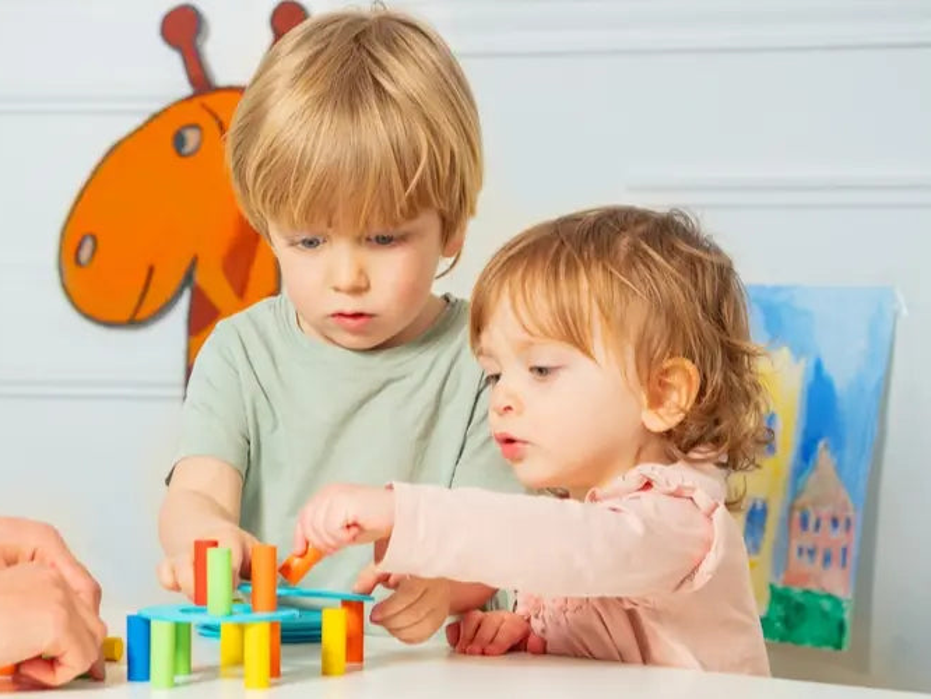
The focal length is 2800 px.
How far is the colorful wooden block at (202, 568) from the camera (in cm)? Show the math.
Edges: (205, 539), (203, 605)
Actual span ≈ 3.1 cm
Span in the image = √((205 - 203)² + (605 - 539)²) = 66 px
Depth = focal length × actual span / span in the image = 2800 × 3.1 / 66 = 131.5 cm
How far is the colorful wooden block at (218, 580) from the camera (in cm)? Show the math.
Edges: (220, 546), (220, 615)
Actual span ≈ 3.1 cm
Span in the image = 615 - 546 = 69 px
Depth = focal length × actual span / span in the image = 2800 × 3.1 / 69 = 125.8 cm
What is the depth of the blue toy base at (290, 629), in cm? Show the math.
Edges: (197, 626), (320, 626)
Actual span ≈ 6.1 cm
Span in the image = 320 - 197 = 123 px
Depth = focal length × actual span / span in the image = 2800 × 6.1 / 123 = 138.9 cm
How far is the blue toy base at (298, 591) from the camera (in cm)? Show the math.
Edges: (238, 588), (373, 596)
Actual span ≈ 6.5 cm
Span in the image = √((373 - 238)² + (596 - 588)²) = 135 px
Depth = focal length × actual span / span in the image = 2800 × 6.5 / 135 = 134.8 cm
